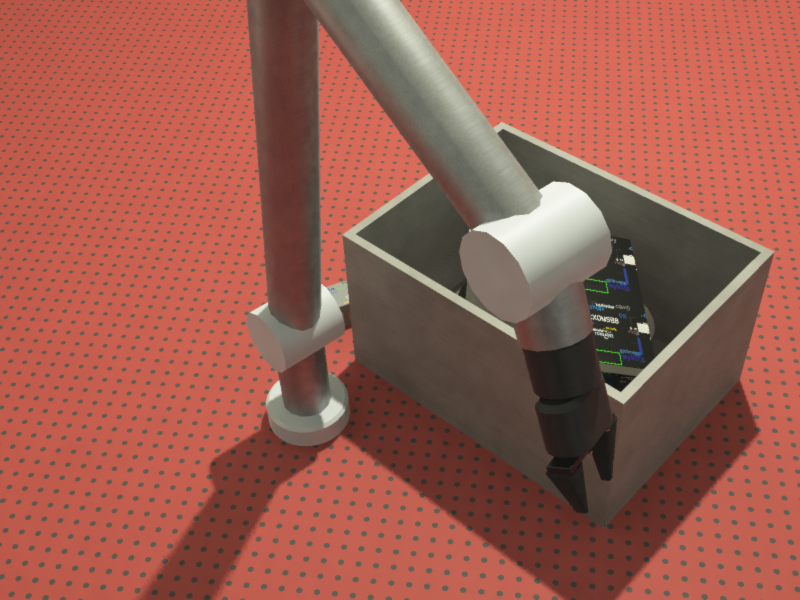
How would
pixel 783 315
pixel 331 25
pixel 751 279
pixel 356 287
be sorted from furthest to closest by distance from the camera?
pixel 783 315
pixel 356 287
pixel 751 279
pixel 331 25

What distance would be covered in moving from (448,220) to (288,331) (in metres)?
0.32

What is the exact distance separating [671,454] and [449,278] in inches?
15.44

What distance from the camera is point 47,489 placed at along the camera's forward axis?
130.5cm

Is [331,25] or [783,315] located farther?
[783,315]

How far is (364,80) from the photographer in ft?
2.71

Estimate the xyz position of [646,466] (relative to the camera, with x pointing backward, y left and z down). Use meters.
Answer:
(-1.248, -0.285, 0.193)

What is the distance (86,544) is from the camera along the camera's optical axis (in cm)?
124.6

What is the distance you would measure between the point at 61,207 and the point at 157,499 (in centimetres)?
60.9

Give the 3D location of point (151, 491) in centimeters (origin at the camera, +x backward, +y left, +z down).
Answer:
(-129.6, 29.9, 23.0)

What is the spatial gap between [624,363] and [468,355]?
17.7 centimetres

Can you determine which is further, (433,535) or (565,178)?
(565,178)

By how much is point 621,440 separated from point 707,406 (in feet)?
0.81

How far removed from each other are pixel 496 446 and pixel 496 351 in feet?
0.54

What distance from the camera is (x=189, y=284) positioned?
155.5cm

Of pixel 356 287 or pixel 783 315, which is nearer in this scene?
pixel 356 287

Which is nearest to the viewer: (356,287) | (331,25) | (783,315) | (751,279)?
(331,25)

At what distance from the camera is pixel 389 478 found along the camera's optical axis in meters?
1.30

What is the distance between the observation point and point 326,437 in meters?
1.33

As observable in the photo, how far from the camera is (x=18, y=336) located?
1.49 metres

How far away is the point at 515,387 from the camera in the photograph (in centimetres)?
120.2

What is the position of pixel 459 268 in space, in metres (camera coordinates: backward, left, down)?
(-1.511, -0.083, -0.044)

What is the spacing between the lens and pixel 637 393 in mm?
1098
